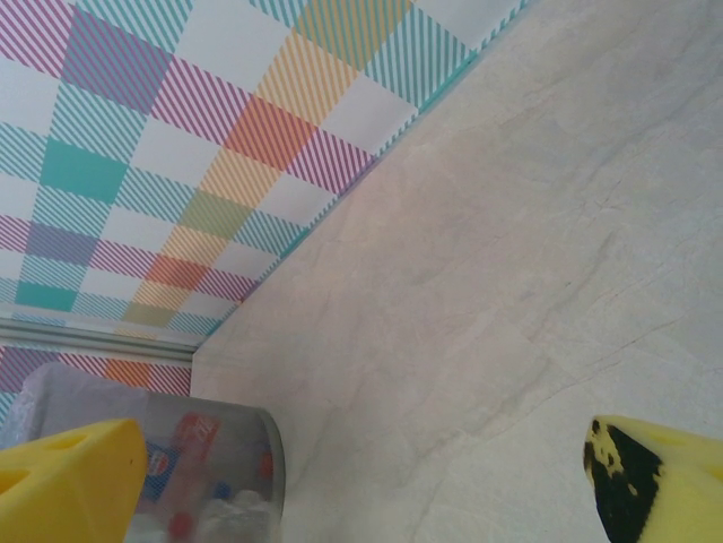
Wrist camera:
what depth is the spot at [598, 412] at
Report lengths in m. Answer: 0.282
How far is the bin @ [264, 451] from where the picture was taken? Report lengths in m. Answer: 0.570
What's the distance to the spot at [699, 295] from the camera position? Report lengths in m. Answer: 0.253
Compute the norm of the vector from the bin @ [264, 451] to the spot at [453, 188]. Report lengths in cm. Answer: 40.2
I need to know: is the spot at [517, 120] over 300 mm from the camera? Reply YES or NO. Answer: YES
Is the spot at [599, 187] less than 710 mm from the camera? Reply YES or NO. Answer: YES
